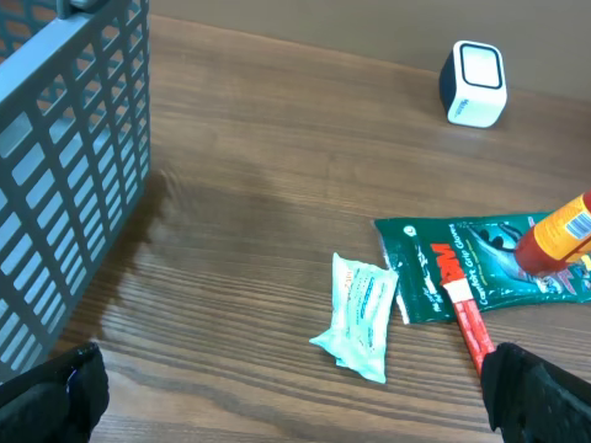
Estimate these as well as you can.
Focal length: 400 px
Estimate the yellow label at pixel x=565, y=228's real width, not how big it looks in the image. That'd be about 4.0 cm.
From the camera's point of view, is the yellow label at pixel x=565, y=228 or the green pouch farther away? I think the green pouch.
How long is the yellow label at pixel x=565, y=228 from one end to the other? Roughly 6.4 cm at its longest.
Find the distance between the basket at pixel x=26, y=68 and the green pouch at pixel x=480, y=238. That's roughly 50.0 cm.
